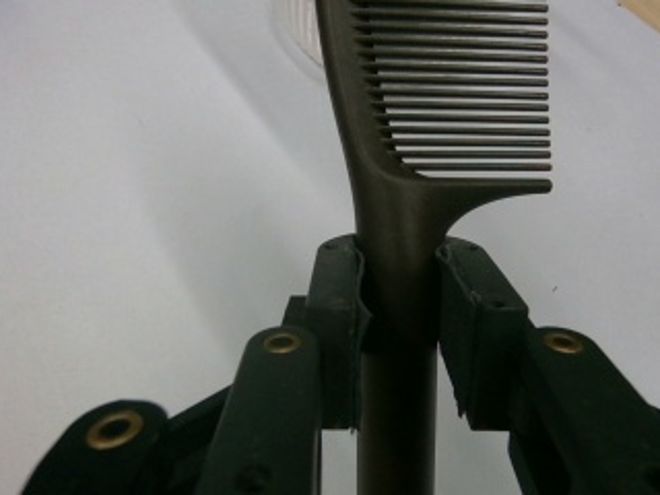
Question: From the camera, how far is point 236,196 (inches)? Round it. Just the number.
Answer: 8

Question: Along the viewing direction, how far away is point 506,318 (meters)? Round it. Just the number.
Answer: 0.07

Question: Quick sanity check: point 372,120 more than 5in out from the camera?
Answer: Nope

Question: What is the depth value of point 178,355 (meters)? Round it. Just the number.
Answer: 0.18

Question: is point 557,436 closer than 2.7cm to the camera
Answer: Nope

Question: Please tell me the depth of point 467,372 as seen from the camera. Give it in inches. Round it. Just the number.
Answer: 3

